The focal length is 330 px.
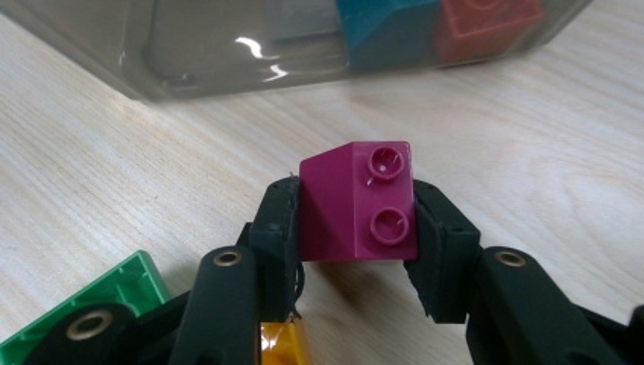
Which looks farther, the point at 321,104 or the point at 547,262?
the point at 321,104

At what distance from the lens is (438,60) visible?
0.443 ft

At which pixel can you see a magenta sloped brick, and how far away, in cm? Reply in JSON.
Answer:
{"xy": [357, 206], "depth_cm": 8.3}

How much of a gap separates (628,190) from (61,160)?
8.88 inches

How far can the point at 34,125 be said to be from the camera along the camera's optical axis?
14.8 cm

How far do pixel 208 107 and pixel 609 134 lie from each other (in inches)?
6.39

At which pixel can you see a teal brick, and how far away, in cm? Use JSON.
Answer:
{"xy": [388, 31], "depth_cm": 11.7}

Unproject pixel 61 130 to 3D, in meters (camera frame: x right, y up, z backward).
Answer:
(-0.116, 0.023, -0.146)

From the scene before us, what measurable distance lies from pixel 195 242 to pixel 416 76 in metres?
0.113

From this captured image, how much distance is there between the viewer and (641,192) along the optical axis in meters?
0.120

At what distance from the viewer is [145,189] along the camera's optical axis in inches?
5.27

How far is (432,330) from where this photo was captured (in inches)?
4.35

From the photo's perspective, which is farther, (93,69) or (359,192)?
(93,69)

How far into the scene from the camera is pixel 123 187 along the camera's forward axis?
135 mm

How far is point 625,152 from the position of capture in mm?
125

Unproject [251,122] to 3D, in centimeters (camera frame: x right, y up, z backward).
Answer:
(-3.0, 2.5, -14.0)

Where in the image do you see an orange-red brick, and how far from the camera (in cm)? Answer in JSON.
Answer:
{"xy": [488, 23], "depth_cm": 11.5}

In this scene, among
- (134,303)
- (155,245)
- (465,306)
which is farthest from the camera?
(155,245)

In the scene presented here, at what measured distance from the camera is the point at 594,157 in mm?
125
